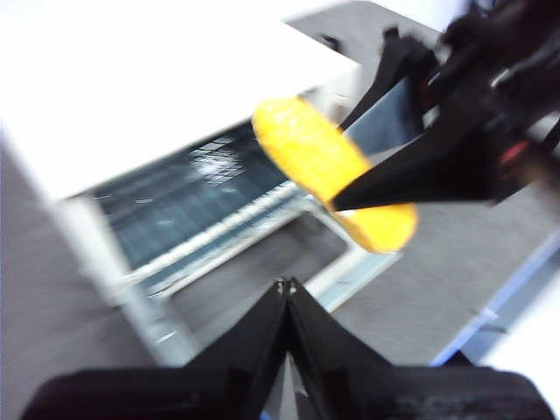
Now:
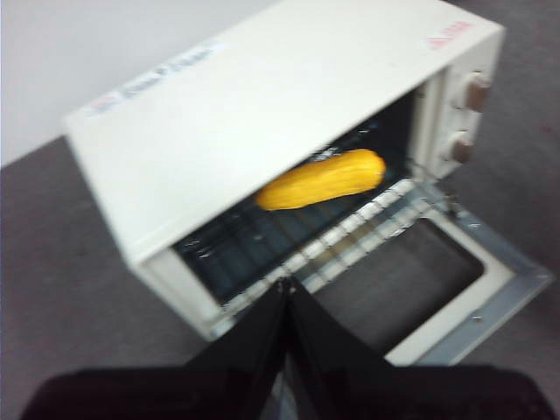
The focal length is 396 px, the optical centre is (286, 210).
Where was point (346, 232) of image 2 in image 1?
[245, 217]
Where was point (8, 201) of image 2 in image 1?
out of view
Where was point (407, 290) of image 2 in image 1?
[292, 265]
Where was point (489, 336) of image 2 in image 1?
[353, 298]
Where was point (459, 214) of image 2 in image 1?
hidden
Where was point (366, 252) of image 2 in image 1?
[260, 235]
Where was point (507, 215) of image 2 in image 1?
hidden
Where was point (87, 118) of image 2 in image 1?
[7, 85]
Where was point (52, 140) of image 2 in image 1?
out of view
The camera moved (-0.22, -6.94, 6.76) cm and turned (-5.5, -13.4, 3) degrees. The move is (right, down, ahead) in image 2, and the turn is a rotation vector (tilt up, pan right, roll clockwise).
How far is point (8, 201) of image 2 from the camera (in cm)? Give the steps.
In image 1: out of view, so can't triangulate
Estimated depth ≈ 64.9 cm
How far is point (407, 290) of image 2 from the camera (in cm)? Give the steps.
In image 1: (292, 265)
Lens distortion: small
With the camera's turn undone = (292, 265) rotated by (5.5, 13.4, -3) degrees = (388, 225)
Disparity in y = 225 − 290 = -65 px
Pixels from centre = 225 − 210 = 15 px
Depth = (focal length × move down − pixels from centre × move ahead) / disparity = (396 × (-6.94) − 15 × 6.76) / (-65) = (-2748.24 − 101.4) / (-65) = -2849.64 / (-65) = 43.8 cm
